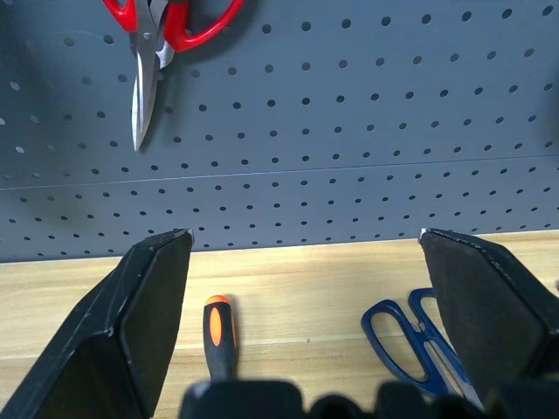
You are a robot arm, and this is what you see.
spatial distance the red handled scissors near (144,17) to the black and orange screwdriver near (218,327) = 207mm.
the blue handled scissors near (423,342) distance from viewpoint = 258mm.
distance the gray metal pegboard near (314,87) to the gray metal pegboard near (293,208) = 114mm.
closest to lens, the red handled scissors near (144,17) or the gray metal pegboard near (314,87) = The red handled scissors.
